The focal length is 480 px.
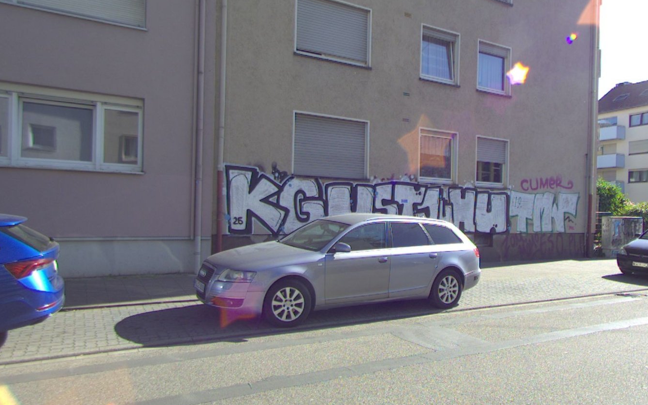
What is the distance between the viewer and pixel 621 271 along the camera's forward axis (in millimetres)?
11855

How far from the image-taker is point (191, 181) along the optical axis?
33.1ft

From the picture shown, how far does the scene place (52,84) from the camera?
9130 millimetres

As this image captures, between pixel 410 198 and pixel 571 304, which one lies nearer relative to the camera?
pixel 571 304

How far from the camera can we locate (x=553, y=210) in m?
15.6

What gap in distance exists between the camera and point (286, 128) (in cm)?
1116

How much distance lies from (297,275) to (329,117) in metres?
5.93

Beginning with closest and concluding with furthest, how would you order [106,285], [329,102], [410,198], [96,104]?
1. [106,285]
2. [96,104]
3. [329,102]
4. [410,198]

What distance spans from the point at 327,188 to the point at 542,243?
816cm

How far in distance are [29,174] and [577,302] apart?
393 inches

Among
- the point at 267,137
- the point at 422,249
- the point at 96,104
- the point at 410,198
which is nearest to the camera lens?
the point at 422,249

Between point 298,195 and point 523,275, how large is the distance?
221 inches

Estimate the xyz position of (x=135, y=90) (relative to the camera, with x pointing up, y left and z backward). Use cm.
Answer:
(212, 370, -968)

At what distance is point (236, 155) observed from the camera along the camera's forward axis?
1067 centimetres

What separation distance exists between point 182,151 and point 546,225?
11628mm

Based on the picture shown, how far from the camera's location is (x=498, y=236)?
566 inches

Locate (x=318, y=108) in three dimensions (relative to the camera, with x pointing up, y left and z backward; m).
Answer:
(2.18, 0.12, -11.52)

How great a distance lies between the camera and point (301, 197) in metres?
11.3

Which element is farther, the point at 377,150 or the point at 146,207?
the point at 377,150

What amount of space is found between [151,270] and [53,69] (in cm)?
400

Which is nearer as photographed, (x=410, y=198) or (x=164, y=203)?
(x=164, y=203)

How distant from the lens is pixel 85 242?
30.7 ft

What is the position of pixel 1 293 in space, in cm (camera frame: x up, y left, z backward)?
(-89, 328, -507)
